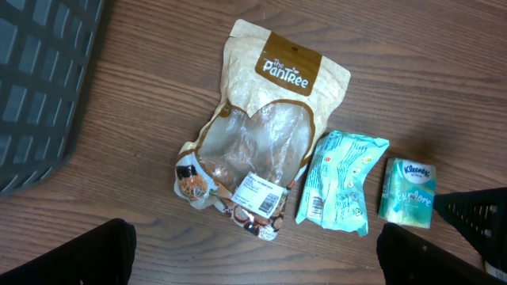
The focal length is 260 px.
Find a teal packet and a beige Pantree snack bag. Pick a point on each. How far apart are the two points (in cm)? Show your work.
Teal packet: at (349, 153), depth ≈ 28.6 cm
Beige Pantree snack bag: at (240, 166), depth ≈ 27.6 cm
Offset across the image ≈ 12.2 cm
Depth offset = 28.6 - 27.6 = 1.0 cm
Total distance = √(offset across the image² + depth offset²) = √(12.2² + 1.0²) = 12.2 cm
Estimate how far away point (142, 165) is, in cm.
30.0
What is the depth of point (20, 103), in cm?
18.2
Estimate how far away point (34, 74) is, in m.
0.188
